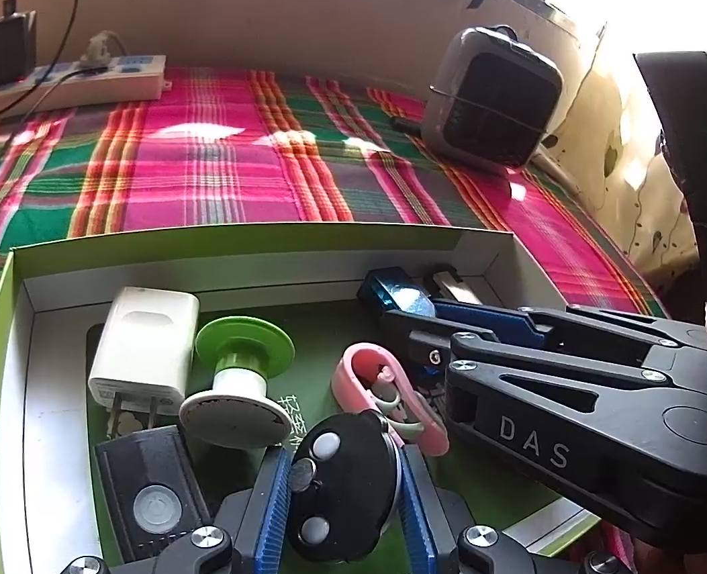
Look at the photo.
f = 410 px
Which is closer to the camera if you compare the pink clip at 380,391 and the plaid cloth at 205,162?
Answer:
the pink clip
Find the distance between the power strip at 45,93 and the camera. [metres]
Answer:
0.255 m
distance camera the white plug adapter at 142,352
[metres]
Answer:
0.119 m
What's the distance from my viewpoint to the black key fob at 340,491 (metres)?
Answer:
0.102 m
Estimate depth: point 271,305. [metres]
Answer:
0.177 m
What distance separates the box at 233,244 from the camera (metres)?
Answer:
0.159 m
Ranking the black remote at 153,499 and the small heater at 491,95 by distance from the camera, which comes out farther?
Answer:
the small heater
